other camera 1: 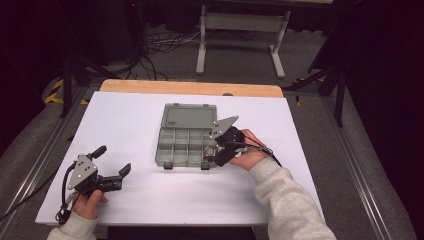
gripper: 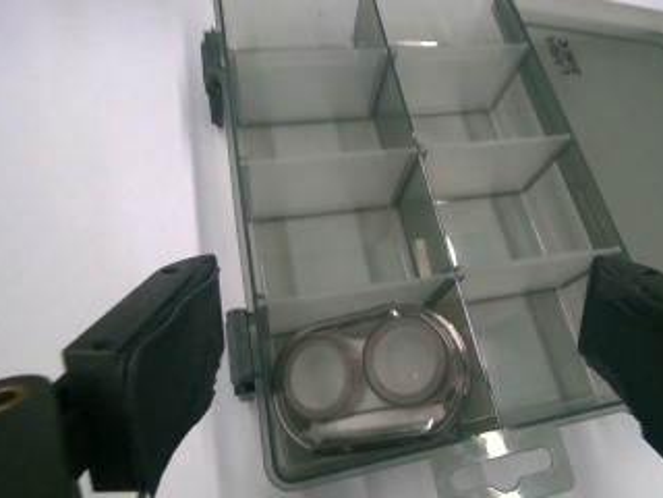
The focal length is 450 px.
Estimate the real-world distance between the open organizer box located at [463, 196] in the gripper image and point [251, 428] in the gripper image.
about 12.8 centimeters

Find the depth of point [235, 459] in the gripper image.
about 15.4 centimeters

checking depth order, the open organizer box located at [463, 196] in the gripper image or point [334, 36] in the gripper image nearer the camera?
the open organizer box located at [463, 196] in the gripper image

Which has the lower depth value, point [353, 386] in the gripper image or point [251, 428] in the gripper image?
point [353, 386] in the gripper image

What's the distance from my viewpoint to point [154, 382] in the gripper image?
about 6.8 centimeters

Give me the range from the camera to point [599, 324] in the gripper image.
about 8.8 centimeters

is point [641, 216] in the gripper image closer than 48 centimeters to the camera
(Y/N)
Y

